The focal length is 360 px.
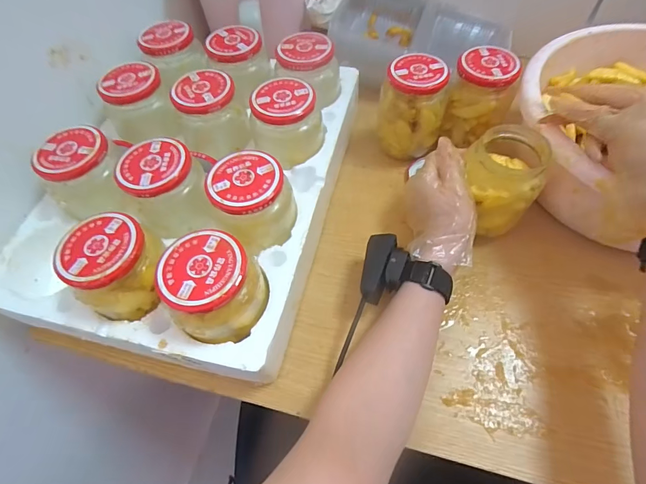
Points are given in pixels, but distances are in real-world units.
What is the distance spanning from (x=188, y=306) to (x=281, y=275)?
0.097 meters

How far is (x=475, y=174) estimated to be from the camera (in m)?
0.363

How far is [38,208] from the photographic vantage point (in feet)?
1.299

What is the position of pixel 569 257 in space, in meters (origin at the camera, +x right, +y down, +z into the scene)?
(0.278, 0.018, 0.407)

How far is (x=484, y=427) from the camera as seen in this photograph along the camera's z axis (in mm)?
330

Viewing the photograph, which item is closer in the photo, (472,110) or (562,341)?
(562,341)

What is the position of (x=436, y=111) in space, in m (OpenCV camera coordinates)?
(0.137, -0.158, 0.434)

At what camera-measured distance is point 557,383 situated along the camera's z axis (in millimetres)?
352

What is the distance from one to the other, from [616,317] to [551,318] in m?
0.057

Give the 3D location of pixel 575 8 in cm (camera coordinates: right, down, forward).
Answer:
(43.4, -40.2, 61.9)

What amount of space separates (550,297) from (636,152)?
169 millimetres

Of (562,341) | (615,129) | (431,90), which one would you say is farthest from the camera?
(431,90)

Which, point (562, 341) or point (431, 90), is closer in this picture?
point (562, 341)

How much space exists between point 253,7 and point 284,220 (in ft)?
1.128

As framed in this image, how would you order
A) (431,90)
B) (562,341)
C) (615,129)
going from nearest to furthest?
1. (615,129)
2. (562,341)
3. (431,90)

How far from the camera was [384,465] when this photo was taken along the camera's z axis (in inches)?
11.00

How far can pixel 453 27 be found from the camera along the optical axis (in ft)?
1.920

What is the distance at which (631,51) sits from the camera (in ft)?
1.467

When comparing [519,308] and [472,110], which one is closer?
[519,308]

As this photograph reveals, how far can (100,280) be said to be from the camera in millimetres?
282

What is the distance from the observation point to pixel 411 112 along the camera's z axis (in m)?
0.430

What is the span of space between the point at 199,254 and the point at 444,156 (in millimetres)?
270

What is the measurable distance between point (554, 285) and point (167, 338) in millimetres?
402
